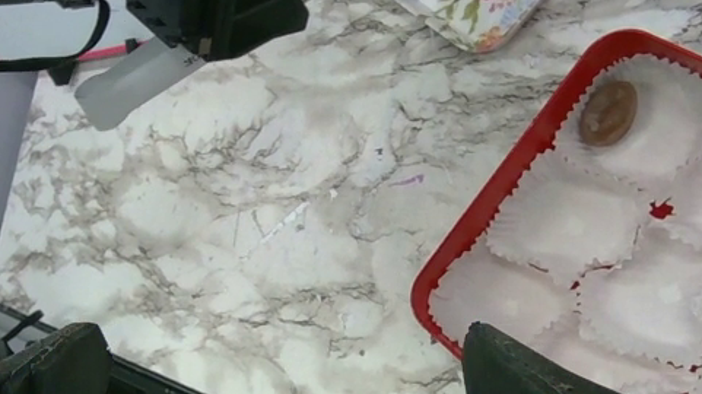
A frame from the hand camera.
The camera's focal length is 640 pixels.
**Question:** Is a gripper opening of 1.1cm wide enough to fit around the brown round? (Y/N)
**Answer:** N

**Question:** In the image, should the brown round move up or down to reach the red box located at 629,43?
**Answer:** up

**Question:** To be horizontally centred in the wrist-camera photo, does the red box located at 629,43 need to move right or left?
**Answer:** left

